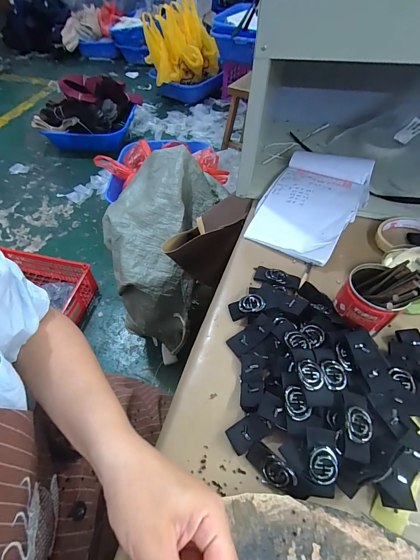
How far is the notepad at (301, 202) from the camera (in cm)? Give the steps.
Edge pixels: (339, 156), (293, 258)
Physical span ≈ 18.6 cm
Apparent span = √((339 − 293)² + (258 − 156)²) = 112 px
Focal length ≈ 290 px
Depth = focal length × physical span ÷ apparent span = 290 × 18.6 ÷ 112 = 48.2 cm
